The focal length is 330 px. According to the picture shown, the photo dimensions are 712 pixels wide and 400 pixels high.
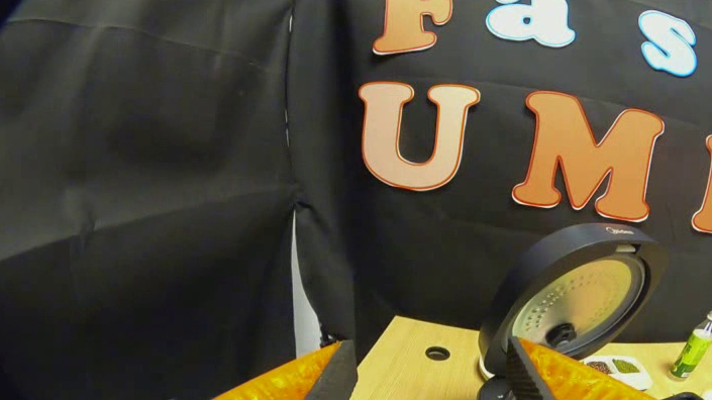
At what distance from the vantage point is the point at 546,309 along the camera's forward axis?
29.1cm

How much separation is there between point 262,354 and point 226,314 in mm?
260

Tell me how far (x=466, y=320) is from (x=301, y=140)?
0.772 m

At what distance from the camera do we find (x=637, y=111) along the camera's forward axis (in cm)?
52.2

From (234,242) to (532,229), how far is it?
73.9 centimetres

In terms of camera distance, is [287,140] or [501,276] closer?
[501,276]

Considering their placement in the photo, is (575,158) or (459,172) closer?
(575,158)

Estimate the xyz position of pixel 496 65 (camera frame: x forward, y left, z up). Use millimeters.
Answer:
(680, -329, 387)

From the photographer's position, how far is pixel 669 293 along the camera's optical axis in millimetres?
513

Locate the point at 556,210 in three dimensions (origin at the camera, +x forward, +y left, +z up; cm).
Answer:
(65.2, -46.8, -2.6)

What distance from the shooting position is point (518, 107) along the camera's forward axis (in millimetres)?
663

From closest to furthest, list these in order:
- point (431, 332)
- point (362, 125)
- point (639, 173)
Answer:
point (639, 173) < point (431, 332) < point (362, 125)

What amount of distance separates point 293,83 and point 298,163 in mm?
286

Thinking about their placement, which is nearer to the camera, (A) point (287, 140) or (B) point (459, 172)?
(B) point (459, 172)

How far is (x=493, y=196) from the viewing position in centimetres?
72.2

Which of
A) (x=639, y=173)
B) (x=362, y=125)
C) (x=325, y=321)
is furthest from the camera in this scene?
(x=325, y=321)

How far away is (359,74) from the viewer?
0.871 m

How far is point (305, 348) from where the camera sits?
1.113 m

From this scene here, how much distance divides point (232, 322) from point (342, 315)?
1.447ft

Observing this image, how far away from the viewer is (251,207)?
0.828 metres

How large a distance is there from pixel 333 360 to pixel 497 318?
231mm

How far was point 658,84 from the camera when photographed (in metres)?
0.484

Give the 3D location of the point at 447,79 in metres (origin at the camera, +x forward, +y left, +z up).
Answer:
(0.741, -0.219, 0.350)
